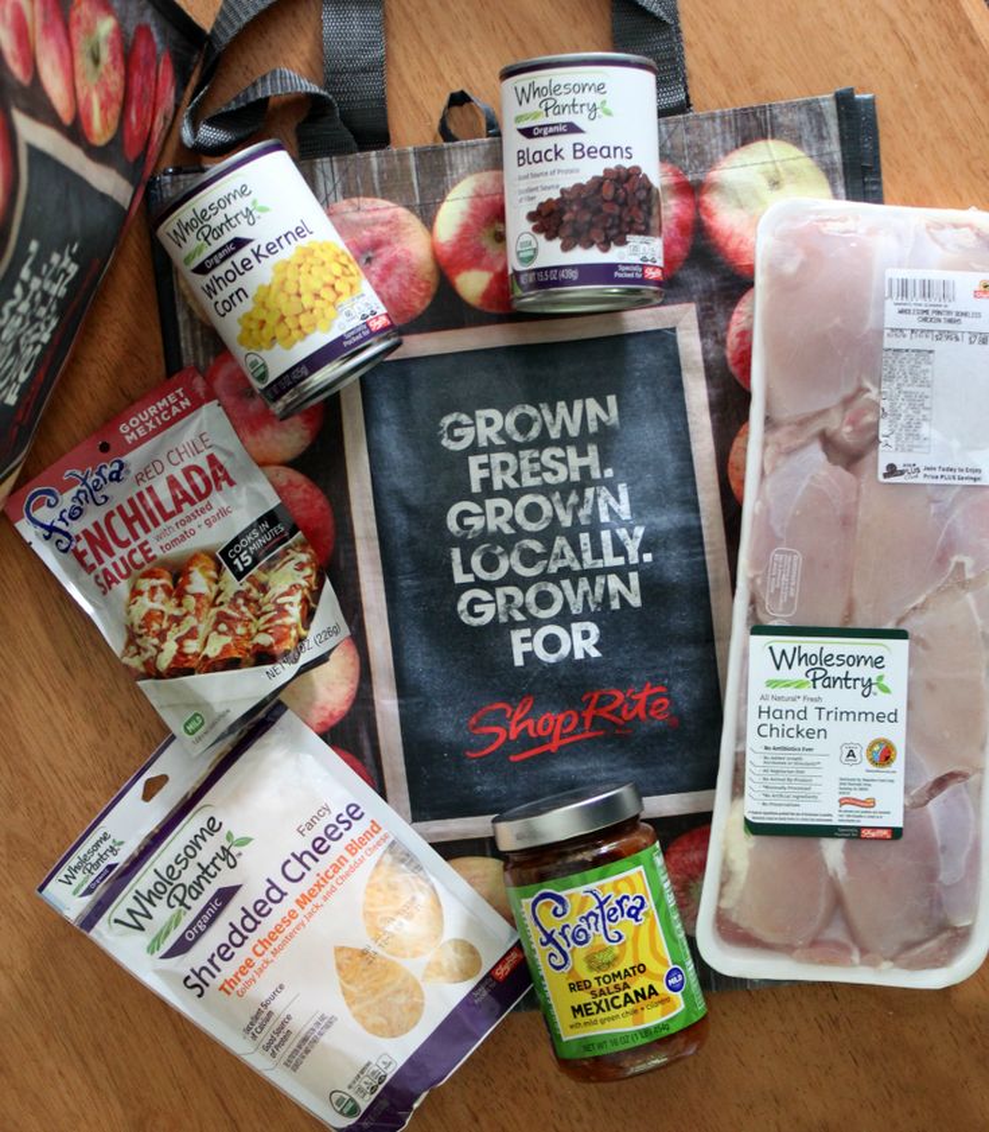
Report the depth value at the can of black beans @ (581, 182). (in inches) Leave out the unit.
28.8

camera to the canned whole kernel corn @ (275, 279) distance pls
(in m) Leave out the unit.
0.738

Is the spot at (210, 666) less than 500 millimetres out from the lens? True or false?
False.

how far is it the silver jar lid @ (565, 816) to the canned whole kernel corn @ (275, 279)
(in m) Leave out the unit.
0.278

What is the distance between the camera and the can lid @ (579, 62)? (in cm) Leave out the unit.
72.4

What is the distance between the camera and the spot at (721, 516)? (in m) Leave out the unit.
0.792

